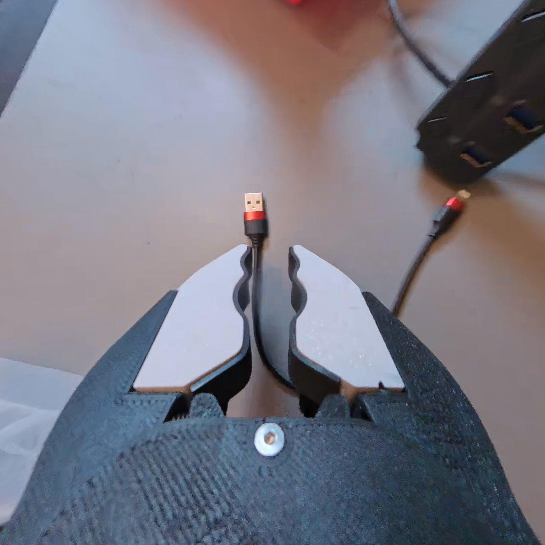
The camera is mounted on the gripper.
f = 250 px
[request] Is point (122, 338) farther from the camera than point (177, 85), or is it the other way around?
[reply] point (177, 85)
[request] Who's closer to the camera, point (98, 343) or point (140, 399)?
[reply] point (140, 399)
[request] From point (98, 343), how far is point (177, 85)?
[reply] 0.20 meters
